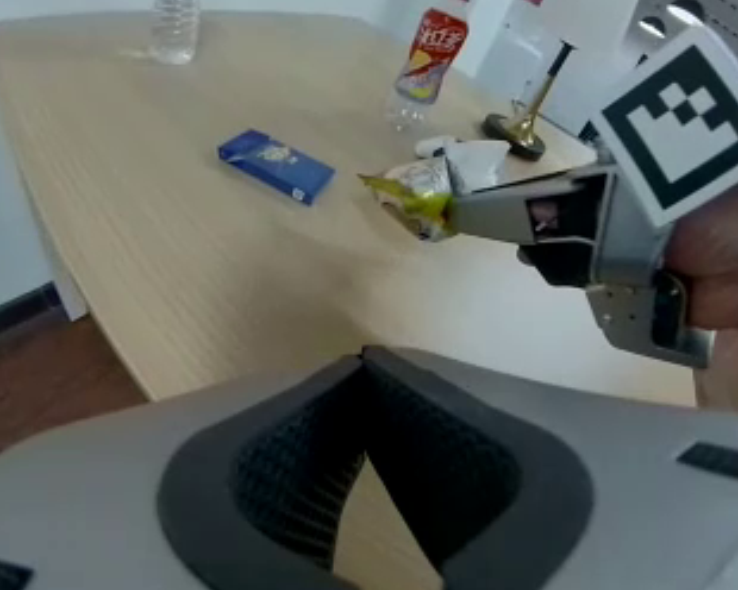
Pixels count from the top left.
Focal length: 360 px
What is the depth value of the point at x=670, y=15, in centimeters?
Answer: approximately 303.4cm
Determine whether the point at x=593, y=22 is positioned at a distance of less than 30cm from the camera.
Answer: no
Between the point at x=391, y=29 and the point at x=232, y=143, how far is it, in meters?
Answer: approximately 1.187m
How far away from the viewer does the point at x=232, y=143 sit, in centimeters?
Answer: approximately 30.0cm
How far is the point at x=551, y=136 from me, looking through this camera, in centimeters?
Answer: approximately 72.3cm
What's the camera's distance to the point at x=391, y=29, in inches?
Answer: approximately 43.2in
